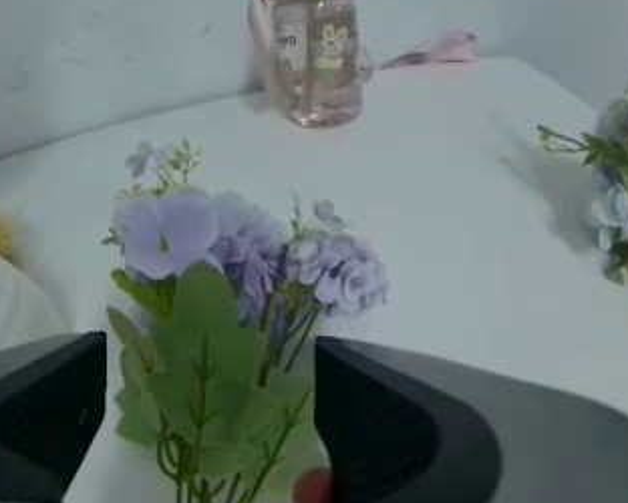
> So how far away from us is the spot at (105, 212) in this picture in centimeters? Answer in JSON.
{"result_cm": 26}
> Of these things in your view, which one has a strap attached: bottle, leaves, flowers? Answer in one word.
Bottle
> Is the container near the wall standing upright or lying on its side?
Standing upright
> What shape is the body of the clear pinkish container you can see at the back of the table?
Roughly cylindrical
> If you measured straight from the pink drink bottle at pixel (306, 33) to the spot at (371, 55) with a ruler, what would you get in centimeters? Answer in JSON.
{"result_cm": 19}
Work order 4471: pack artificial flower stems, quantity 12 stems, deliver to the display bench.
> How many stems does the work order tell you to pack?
The work order says to pack 12 stems.
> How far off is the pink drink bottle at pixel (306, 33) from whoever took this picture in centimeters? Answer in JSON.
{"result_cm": 23}
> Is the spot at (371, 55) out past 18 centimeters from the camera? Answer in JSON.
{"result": true}
